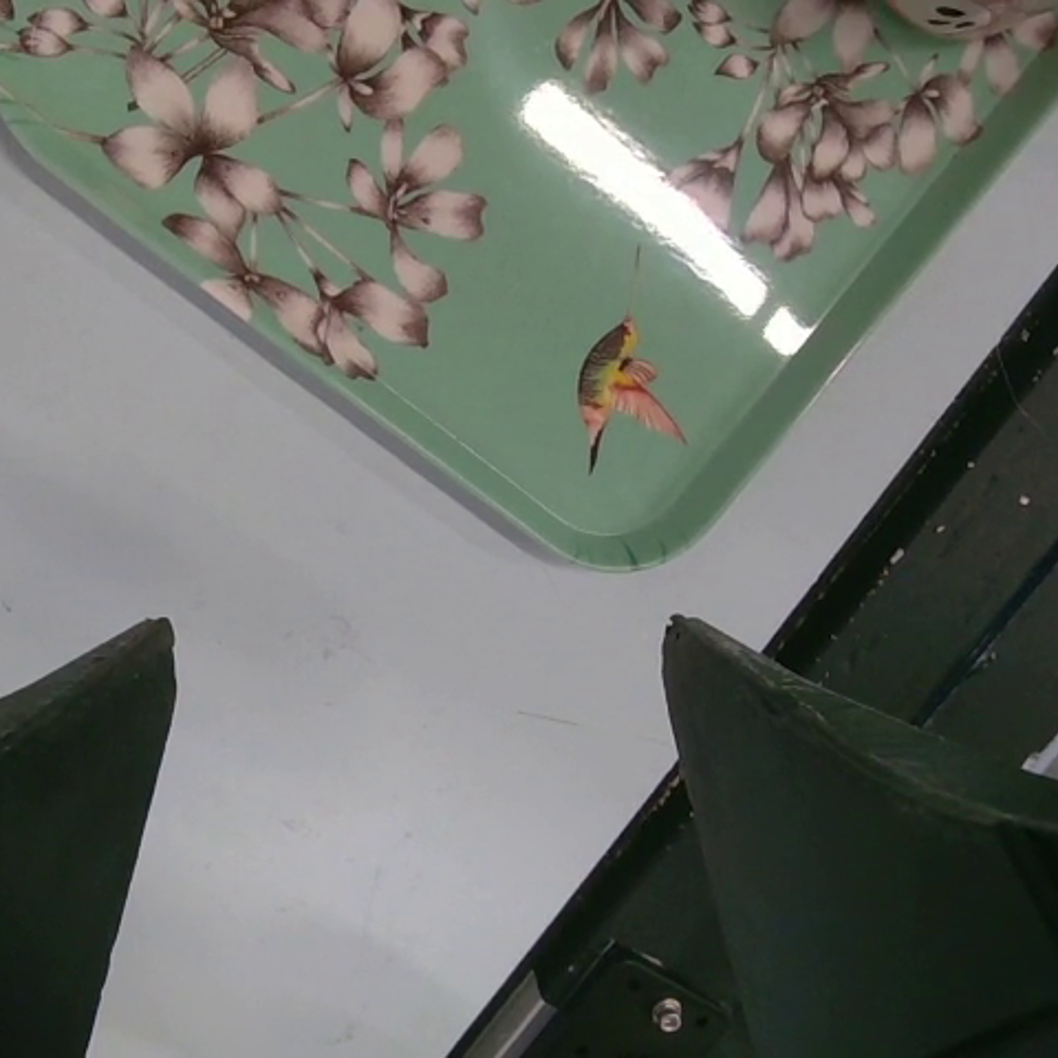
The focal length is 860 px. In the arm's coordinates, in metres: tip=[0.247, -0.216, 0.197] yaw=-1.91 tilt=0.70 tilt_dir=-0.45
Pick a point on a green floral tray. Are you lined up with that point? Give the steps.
Green floral tray: pixel (580, 241)
Where the gripper would land if lowered vertically: (379, 492)
Offset right in the image ~ 0.076 m
Offset up in the image ~ 0.092 m
Image right, in the arm's axes = (cos(yaw), sin(yaw)) = (cos(-1.91), sin(-1.91)) = (-0.333, -0.943)
Image up, in the arm's axes = (-sin(yaw), cos(yaw)) = (0.943, -0.333)
Move = offset right * image right + offset up * image up = 0.076 * (-0.333, -0.943) + 0.092 * (0.943, -0.333) = (0.061, -0.102) m
Target = tip + move = (0.247, -0.216) + (0.061, -0.102) = (0.308, -0.318) m
Distance to move = sqrt(0.061**2 + (-0.102)**2) = 0.119 m
Lined up (within 0.02 m)? 0.119 >= 0.02, so no
